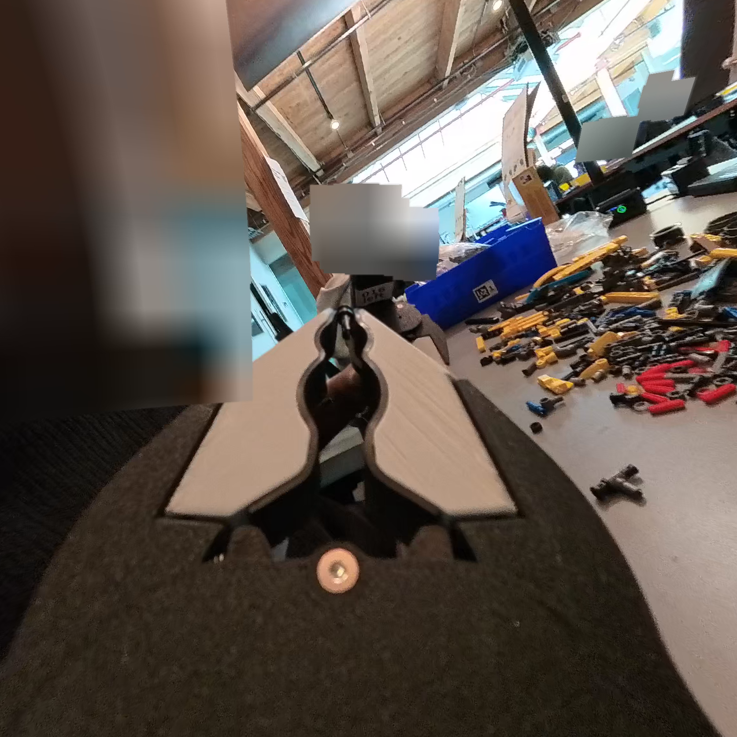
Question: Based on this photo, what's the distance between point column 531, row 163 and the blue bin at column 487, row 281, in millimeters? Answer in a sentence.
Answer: The direct distance between point column 531, row 163 and the blue bin at column 487, row 281 works out to 912 millimeters.

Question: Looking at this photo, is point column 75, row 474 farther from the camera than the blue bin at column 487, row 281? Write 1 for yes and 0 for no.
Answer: 0

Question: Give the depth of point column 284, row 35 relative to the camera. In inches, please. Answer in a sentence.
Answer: The z-distance from the camera to point column 284, row 35 is 83.6 inches.

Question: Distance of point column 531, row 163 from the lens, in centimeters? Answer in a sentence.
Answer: The range from the camera to point column 531, row 163 is 129.3 centimeters.

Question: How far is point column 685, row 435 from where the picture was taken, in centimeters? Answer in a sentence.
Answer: The camera is separated from point column 685, row 435 by 19.9 centimeters.

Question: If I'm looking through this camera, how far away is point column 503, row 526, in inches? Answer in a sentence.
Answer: The distance from the camera to point column 503, row 526 is 2.6 inches.

